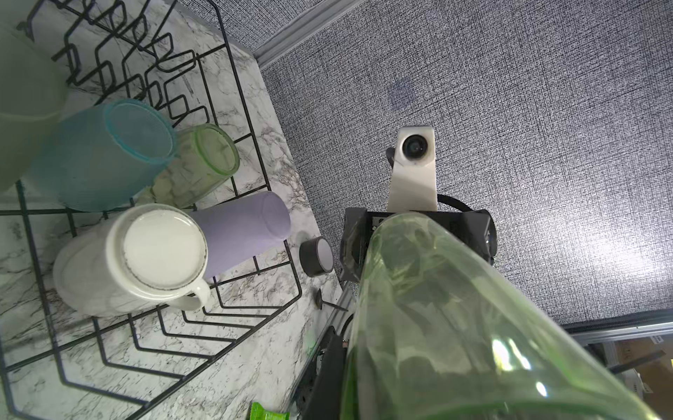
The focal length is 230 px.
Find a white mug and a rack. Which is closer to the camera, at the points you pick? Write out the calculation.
White mug: at (134, 263), depth ≈ 18.1 cm
Rack: at (82, 76), depth ≈ 27.9 cm
Depths: 18.1 < 27.9
Answer: white mug
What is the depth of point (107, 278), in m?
0.173
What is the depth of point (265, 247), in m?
0.286
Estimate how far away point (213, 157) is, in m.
0.275
